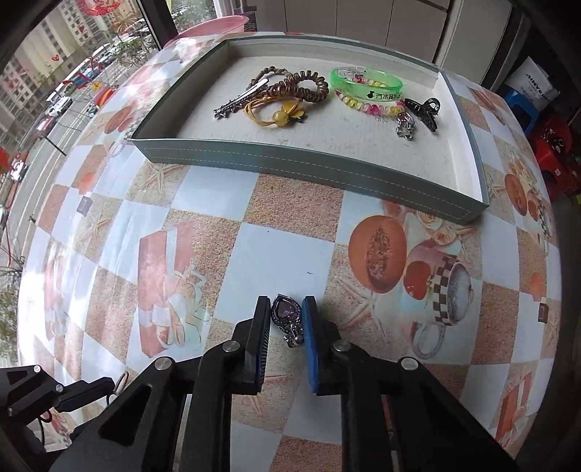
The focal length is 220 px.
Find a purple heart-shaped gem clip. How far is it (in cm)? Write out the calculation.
Location: (285, 316)
Opposite edges: (285, 295), (288, 346)
Span in the image = √((288 − 285)² + (346 − 295)²) = 51 px
Real span ≈ 3.0 cm
Depth = focal length × real span ÷ span in the image = 220 × 3.0 ÷ 51 = 12.9 cm
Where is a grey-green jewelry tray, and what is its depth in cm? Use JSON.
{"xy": [312, 159], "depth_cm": 12.7}
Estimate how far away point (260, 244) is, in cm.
14.4
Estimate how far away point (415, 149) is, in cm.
15.4
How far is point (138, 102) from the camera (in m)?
0.209
